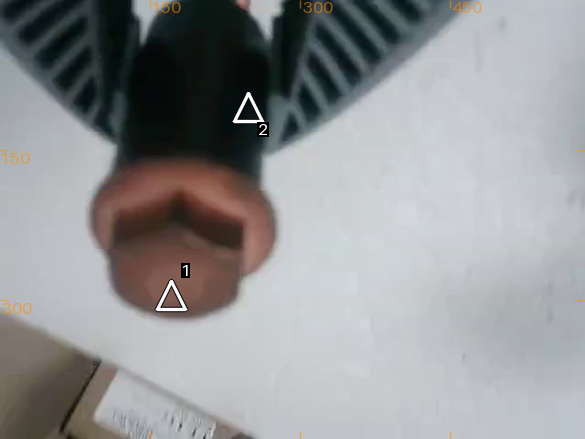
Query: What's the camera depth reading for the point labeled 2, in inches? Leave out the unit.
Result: 4.6
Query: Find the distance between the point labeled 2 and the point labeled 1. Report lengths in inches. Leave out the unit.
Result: 2.2
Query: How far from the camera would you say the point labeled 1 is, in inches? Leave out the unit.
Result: 3.9
